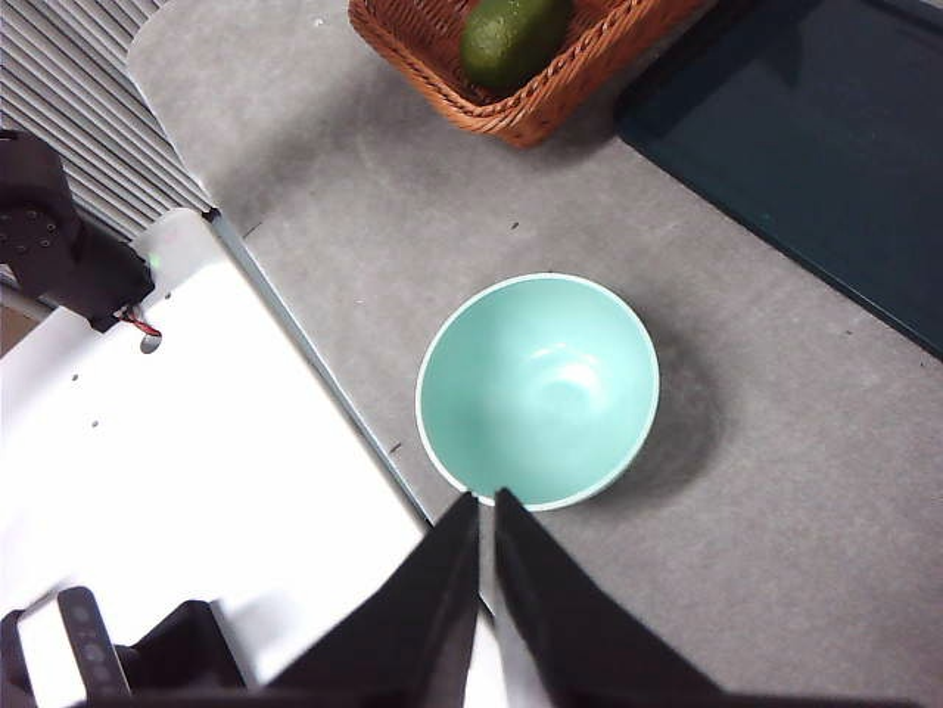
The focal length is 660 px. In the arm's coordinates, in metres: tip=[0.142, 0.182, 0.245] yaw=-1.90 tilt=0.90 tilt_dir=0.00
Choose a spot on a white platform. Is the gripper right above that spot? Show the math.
White platform: at (179, 488)
Where the gripper would land: (659, 620)
Gap right in the image ≈ -0.295 m
Gap up in the image ≈ 0.084 m
Image right, in the arm's axes = (cos(yaw), sin(yaw)) = (cos(-1.90), sin(-1.90)) = (-0.323, -0.946)
Image up, in the arm's axes = (-sin(yaw), cos(yaw)) = (0.946, -0.323)
Move = gap right × image right + gap up × image up = -0.295 × (-0.323, -0.946) + 0.084 × (0.946, -0.323) = (0.175, 0.252) m
Goal = tip + move = (0.142, 0.182) + (0.175, 0.252) = (0.317, 0.434) m
Length of the move = √(0.175² + 0.252²) = 0.307 m
Lined up (within 0.02 m)? 0.307 ≥ 0.02, so no
